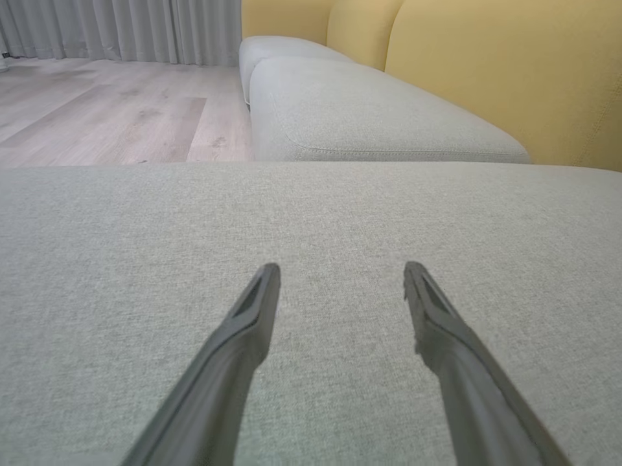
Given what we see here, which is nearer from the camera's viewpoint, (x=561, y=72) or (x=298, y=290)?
(x=298, y=290)

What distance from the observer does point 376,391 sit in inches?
5.42

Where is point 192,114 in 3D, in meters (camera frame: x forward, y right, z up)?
(1.776, -0.634, 0.635)

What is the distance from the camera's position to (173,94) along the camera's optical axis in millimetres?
2133

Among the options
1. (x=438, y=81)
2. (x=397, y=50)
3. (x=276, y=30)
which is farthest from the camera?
(x=276, y=30)

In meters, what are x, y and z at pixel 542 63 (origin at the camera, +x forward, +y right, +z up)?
(0.655, 0.512, 0.380)

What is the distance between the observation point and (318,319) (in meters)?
0.168

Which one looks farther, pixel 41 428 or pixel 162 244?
pixel 162 244

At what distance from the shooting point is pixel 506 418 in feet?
0.172

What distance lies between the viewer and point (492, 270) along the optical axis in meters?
0.204

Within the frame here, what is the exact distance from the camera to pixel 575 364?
15.1 cm

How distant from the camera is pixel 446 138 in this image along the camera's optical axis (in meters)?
0.598

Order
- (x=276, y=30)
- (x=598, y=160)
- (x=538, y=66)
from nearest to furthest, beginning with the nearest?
(x=598, y=160) < (x=538, y=66) < (x=276, y=30)

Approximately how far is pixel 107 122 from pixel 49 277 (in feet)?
5.629

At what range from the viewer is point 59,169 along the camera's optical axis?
33.1 centimetres

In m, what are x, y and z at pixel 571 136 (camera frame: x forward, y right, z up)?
(0.602, 0.537, 0.201)

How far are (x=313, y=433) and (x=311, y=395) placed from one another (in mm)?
16

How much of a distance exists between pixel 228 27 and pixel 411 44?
2.499m

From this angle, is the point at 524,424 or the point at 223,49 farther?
the point at 223,49

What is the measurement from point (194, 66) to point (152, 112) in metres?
1.686

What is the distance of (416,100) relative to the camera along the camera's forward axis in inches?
30.38

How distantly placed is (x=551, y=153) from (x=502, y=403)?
79.0 cm

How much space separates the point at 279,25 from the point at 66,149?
5.858 ft
